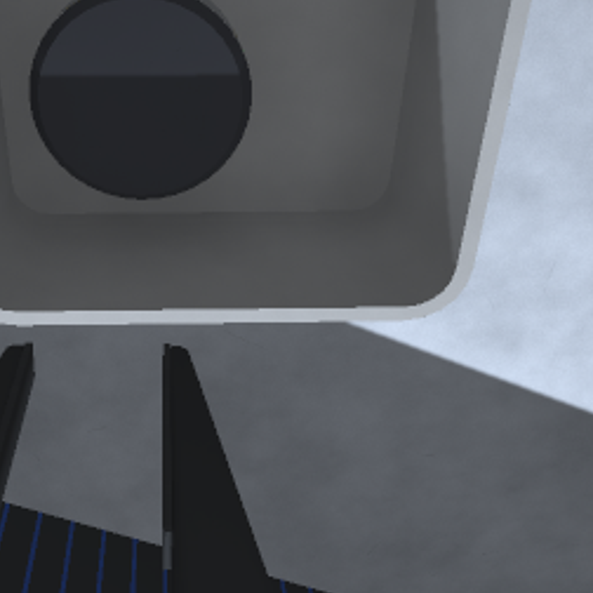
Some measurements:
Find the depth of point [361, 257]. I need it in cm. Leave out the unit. 28.5
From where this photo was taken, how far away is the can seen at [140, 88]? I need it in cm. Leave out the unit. 23.6
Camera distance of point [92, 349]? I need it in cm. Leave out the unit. 34.4
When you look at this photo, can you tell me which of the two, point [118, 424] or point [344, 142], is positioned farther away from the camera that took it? point [118, 424]
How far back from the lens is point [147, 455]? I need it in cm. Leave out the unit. 39.0
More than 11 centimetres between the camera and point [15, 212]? yep
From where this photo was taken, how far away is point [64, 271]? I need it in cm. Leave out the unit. 25.5
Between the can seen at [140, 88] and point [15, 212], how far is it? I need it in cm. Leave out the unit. 8.8
